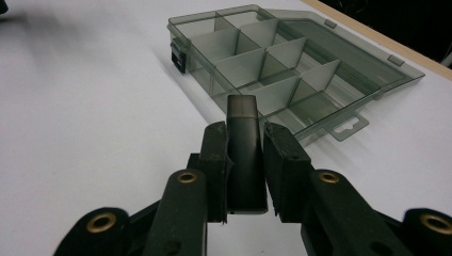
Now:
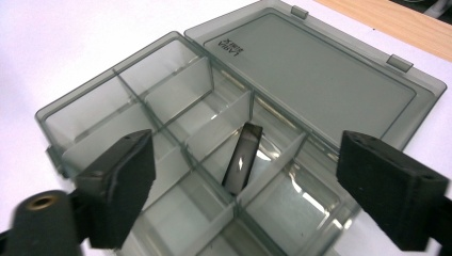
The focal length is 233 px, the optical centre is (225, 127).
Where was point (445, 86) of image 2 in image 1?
[423, 74]
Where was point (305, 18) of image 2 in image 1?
[334, 28]
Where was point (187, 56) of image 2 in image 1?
[258, 24]
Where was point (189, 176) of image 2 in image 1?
[255, 84]
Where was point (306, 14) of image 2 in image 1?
[335, 25]
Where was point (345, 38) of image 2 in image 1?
[361, 42]
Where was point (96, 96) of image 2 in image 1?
[202, 25]
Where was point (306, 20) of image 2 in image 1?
[334, 29]
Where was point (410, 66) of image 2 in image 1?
[403, 62]
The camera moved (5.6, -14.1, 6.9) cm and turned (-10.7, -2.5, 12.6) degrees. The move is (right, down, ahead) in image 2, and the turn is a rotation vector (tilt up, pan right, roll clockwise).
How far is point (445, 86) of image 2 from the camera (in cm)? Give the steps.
Same point in image 1: (423, 74)
Lens distortion: small
Corrected for the turn = (423, 74) rotated by (10.7, 2.5, -12.6) degrees = (435, -27)
Parallax in y = -27 − 86 = -113 px
Pixels from centre = -27 − 127 = -154 px
Depth = (focal length × move down − pixels from centre × move ahead) / parallax = (233 × (-14.1) − (-154) × 6.9) / (-113) = (-3285.3 − (-1062.6)) / (-113) = -2222.7 / (-113) = 19.7 cm
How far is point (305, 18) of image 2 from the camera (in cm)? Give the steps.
Same point in image 1: (334, 28)
Lens distortion: small
Corrected for the turn = (334, 28) rotated by (10.7, 2.5, -12.6) degrees = (327, -58)
Parallax in y = -58 − 18 = -76 px
Pixels from centre = -58 − 127 = -185 px
Depth = (focal length × move down − pixels from centre × move ahead) / parallax = (233 × (-14.1) − (-185) × 6.9) / (-76) = (-3285.3 − (-1276.5)) / (-76) = -2008.8 / (-76) = 26.4 cm
